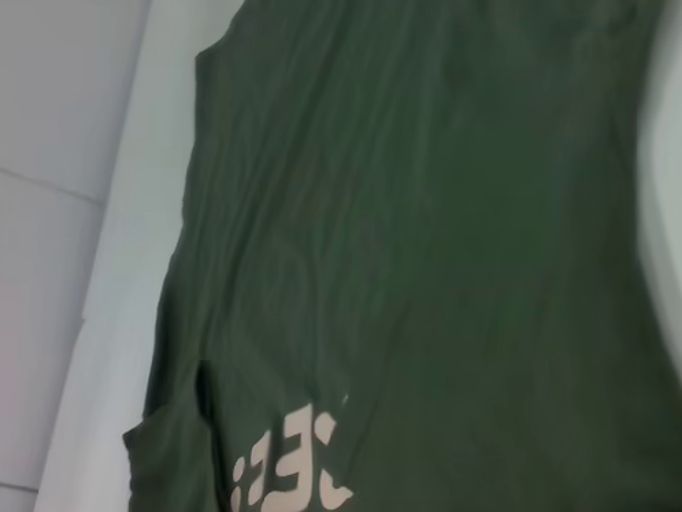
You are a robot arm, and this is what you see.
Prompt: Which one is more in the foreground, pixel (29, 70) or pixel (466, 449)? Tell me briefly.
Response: Pixel (466, 449), it seems.

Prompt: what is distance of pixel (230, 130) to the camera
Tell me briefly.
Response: The camera is 70.9 cm from pixel (230, 130).

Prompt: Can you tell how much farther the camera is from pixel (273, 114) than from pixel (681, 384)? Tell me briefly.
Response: The gap is 38.7 cm.

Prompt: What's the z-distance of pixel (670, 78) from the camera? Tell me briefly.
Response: 27.1 cm, roughly.

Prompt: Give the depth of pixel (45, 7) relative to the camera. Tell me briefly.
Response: Close to 123.0 cm.

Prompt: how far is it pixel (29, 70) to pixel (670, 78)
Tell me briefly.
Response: It's about 107.5 cm.

